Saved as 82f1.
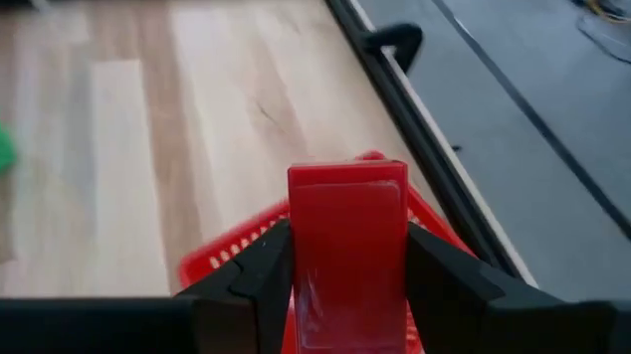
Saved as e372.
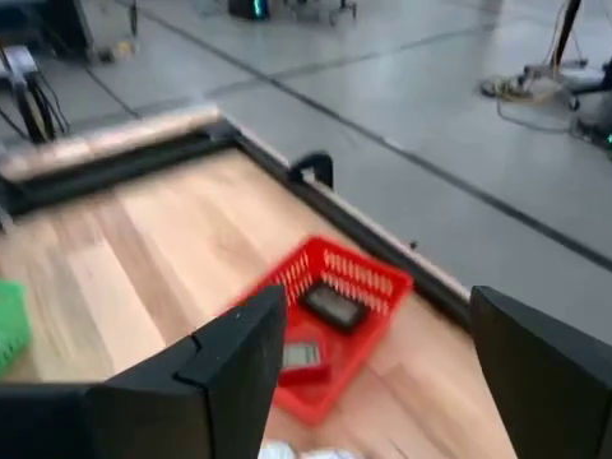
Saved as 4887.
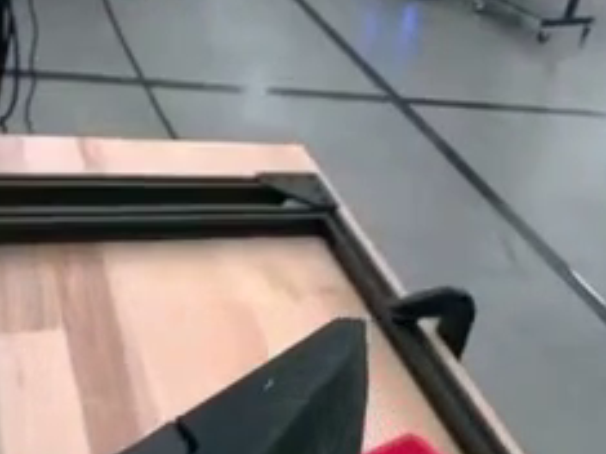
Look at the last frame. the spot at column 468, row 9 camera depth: 5179 mm
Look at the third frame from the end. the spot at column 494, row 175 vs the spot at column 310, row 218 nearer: the spot at column 310, row 218
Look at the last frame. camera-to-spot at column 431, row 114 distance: 3570 mm
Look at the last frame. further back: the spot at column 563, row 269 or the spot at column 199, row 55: the spot at column 199, row 55
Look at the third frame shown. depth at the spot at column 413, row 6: 4996 mm
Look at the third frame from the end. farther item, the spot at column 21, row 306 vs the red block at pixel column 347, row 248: the red block at pixel column 347, row 248
